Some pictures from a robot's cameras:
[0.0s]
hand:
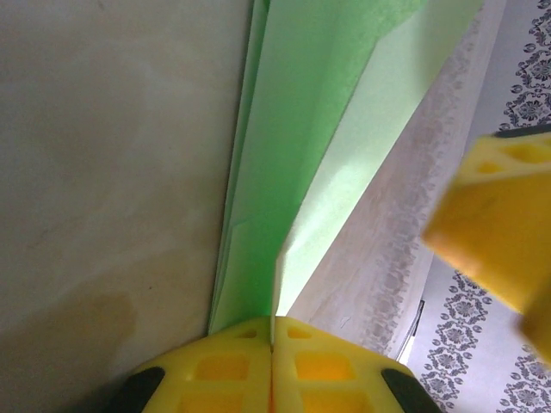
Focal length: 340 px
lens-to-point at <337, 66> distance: 7.4 cm
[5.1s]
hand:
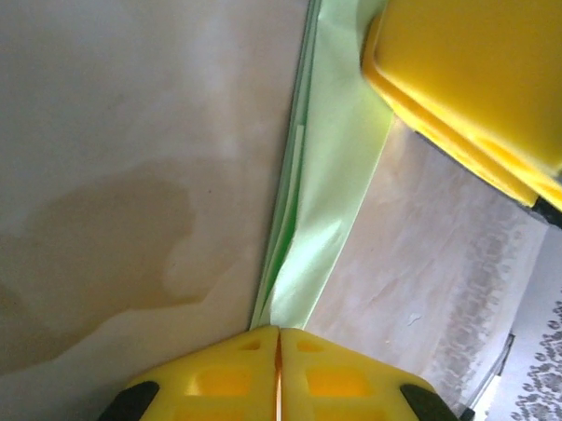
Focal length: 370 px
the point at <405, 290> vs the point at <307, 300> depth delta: 5.8 cm
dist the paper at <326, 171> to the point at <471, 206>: 13.6 cm
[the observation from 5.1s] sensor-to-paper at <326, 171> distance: 9.0 cm
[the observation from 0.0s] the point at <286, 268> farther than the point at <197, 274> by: 2.7 cm
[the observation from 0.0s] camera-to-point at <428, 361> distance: 68.0 cm
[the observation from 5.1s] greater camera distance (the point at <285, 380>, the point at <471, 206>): The point at <471, 206>
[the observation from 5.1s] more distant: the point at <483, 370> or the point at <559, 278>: The point at <559, 278>
